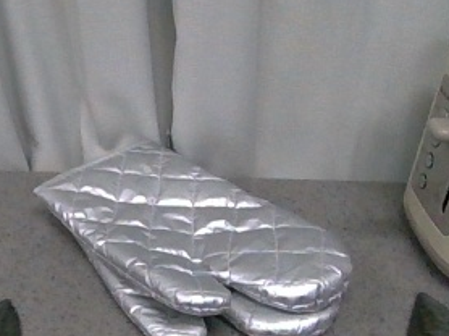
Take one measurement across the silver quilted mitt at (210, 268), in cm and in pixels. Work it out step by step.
Actual size ≈ 27.9 cm
Opposite edges: (46, 184), (326, 327)
Size in the image = sqrt((326 - 46)^2 + (327 - 184)^2) = 314 px
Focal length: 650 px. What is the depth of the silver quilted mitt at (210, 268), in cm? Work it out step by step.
Distance = focal length * actual size / size in the image = 650 * 27.9 / 314 = 57.8 cm
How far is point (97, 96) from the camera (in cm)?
64.4
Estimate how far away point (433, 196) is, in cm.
55.5
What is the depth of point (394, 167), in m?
0.69
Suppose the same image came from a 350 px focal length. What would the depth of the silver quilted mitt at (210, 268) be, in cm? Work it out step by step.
Distance = focal length * actual size / size in the image = 350 * 27.9 / 314 = 31.1 cm
